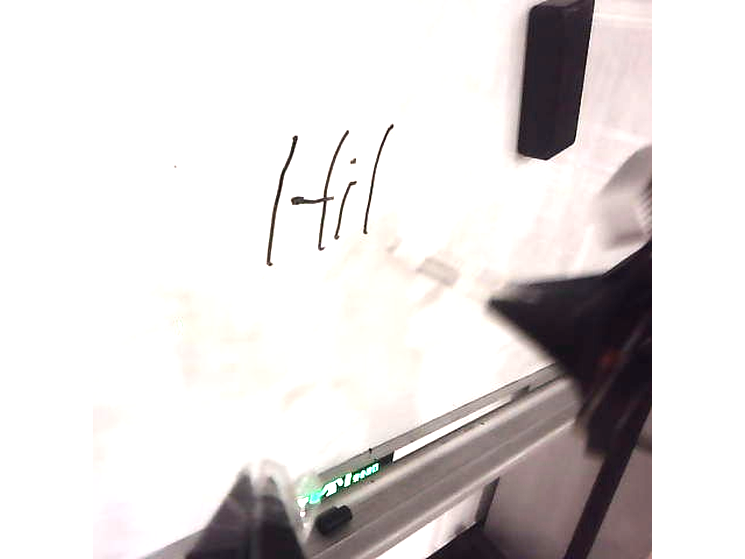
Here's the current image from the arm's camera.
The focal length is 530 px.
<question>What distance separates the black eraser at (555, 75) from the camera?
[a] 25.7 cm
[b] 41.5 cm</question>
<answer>b</answer>
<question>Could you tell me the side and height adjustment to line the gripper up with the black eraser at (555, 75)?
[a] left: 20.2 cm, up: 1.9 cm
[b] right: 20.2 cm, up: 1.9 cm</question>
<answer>b</answer>
